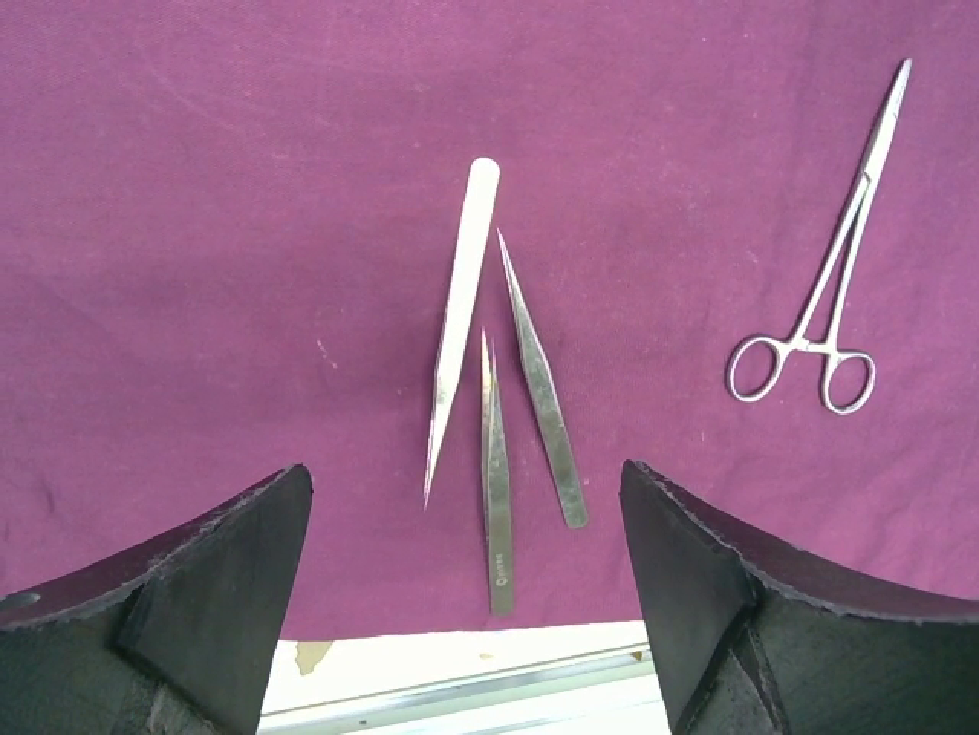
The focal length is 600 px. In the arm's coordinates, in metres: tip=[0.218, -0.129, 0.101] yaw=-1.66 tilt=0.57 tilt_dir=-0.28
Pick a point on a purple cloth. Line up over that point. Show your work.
Purple cloth: pixel (236, 175)
Where the gripper would land: (448, 374)
Gap right in the picture ≈ -0.071 m
Gap up in the picture ≈ 0.072 m
Picture right, in the arm's axes = (cos(yaw), sin(yaw)) = (cos(-1.66), sin(-1.66)) = (-0.089, -0.996)
Picture up, in the arm's axes = (-sin(yaw), cos(yaw)) = (0.996, -0.089)
Move = gap right × picture right + gap up × picture up = -0.071 × (-0.089, -0.996) + 0.072 × (0.996, -0.089) = (0.078, 0.064) m
Goal = tip + move = (0.218, -0.129) + (0.078, 0.064) = (0.296, -0.065) m
Distance to move = √(0.078² + 0.064²) = 0.101 m
Lined up before the move (within 0.02 m)? 0.101 ≥ 0.02, so no
